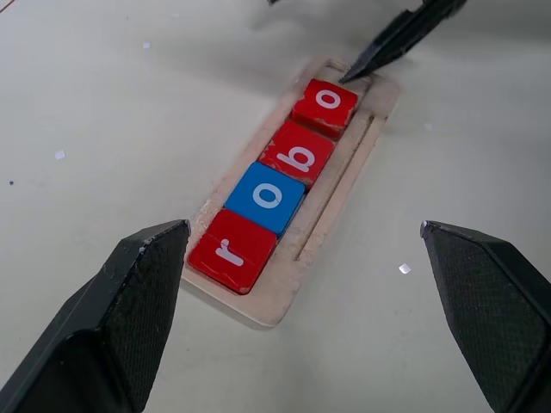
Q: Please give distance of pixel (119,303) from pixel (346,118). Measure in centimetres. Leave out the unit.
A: 16.3
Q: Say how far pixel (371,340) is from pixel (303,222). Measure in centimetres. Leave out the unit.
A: 6.2
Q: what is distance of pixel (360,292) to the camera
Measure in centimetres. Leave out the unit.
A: 15.9
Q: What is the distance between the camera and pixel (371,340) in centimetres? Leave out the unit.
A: 15.0
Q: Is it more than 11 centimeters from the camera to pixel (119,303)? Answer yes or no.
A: No.
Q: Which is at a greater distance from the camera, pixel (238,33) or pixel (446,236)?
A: pixel (238,33)
